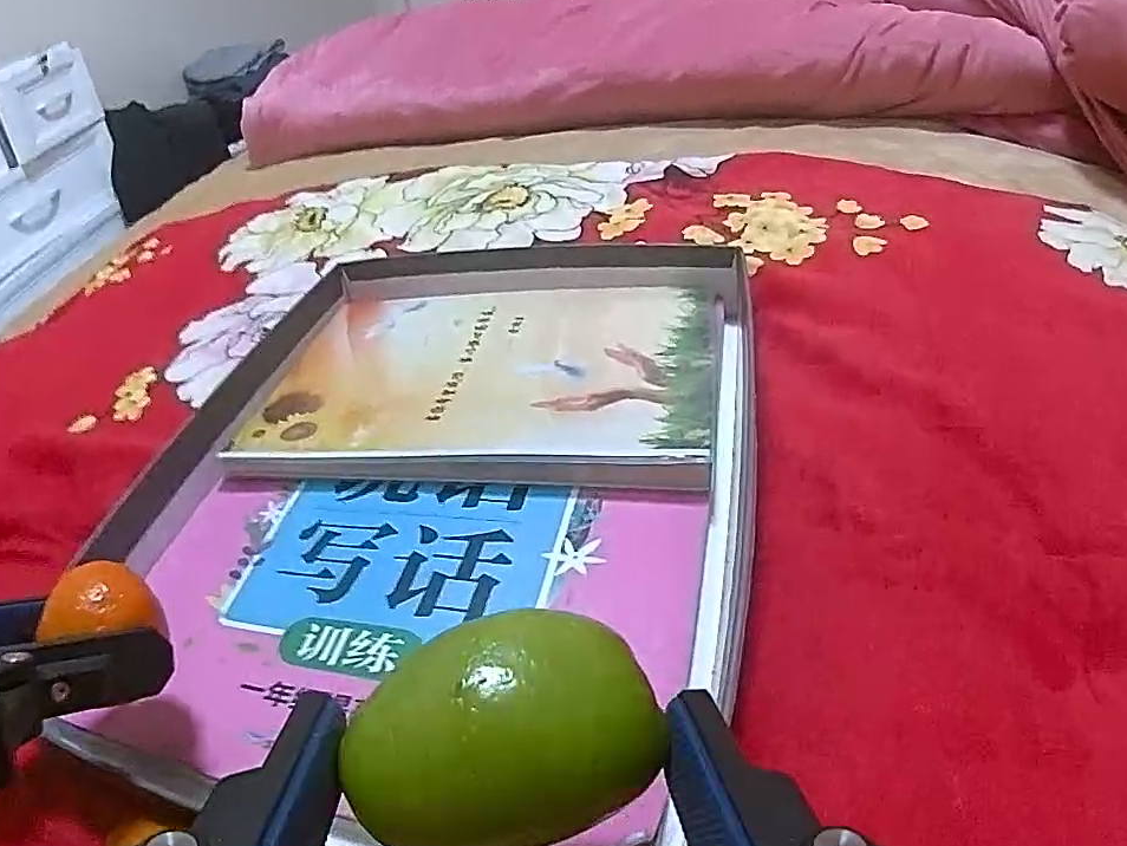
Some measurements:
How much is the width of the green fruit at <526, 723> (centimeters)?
4.8

